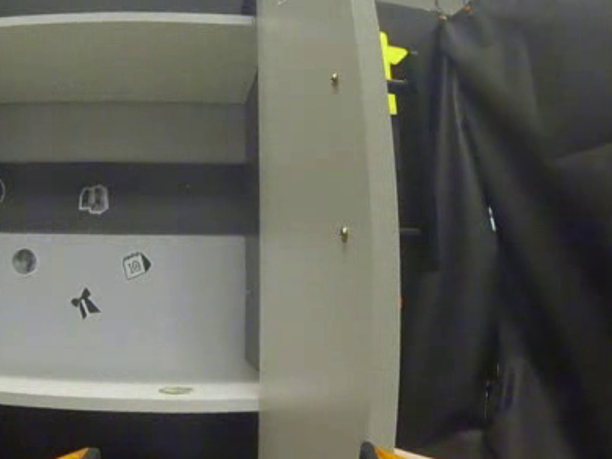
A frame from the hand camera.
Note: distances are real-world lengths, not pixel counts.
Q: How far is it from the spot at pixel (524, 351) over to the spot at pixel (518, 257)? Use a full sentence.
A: The real-world distance between the spot at pixel (524, 351) and the spot at pixel (518, 257) is approximately 0.263 m.
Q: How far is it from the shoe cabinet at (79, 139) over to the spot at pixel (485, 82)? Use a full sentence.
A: The real-world distance between the shoe cabinet at (79, 139) and the spot at pixel (485, 82) is approximately 1.049 m.
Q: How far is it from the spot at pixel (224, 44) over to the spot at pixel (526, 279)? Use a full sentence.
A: The real-world distance between the spot at pixel (224, 44) and the spot at pixel (526, 279) is approximately 0.906 m.
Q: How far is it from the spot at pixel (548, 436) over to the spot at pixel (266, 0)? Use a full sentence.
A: The real-world distance between the spot at pixel (548, 436) and the spot at pixel (266, 0) is approximately 1.145 m.
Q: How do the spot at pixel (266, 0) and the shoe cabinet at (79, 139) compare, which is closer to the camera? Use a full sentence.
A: Out of the spot at pixel (266, 0) and the shoe cabinet at (79, 139), closest to the camera is the spot at pixel (266, 0).
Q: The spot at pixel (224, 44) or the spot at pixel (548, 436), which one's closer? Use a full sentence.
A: Between the spot at pixel (224, 44) and the spot at pixel (548, 436), the nearer to the camera turns out to be the spot at pixel (224, 44).
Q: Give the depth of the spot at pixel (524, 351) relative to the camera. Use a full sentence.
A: The estimated depth of the spot at pixel (524, 351) from the camera is 1.135 m.
